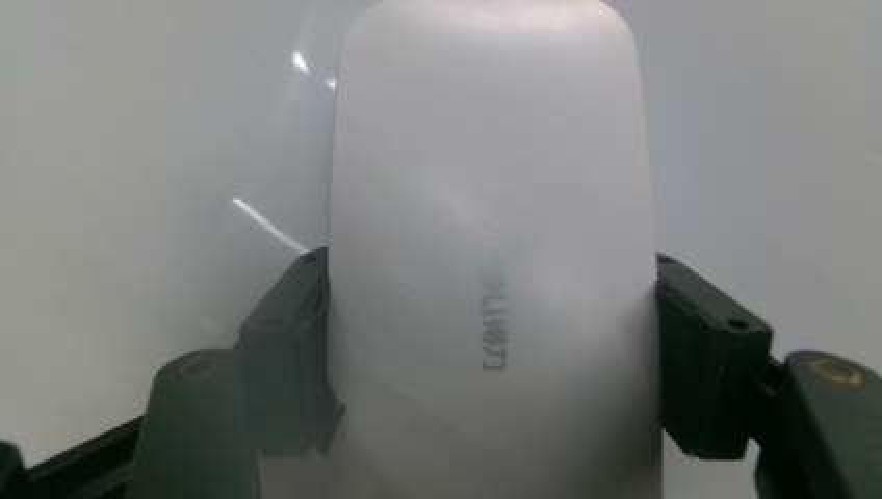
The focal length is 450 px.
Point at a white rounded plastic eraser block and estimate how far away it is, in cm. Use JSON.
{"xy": [494, 348], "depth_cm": 7.5}
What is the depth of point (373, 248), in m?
0.081
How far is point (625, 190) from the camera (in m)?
0.084
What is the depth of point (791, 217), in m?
0.165
